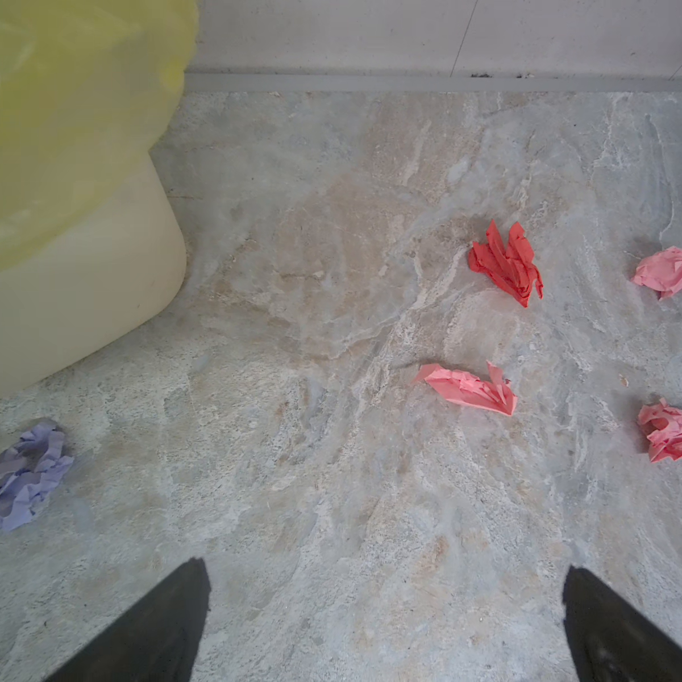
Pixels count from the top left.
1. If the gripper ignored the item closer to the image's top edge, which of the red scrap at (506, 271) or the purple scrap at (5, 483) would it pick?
The purple scrap.
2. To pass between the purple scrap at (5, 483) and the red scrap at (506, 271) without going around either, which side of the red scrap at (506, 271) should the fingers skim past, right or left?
Left.
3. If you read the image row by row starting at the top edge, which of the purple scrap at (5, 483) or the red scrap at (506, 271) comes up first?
The red scrap.
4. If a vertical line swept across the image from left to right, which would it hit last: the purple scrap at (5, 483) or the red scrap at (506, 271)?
The red scrap.
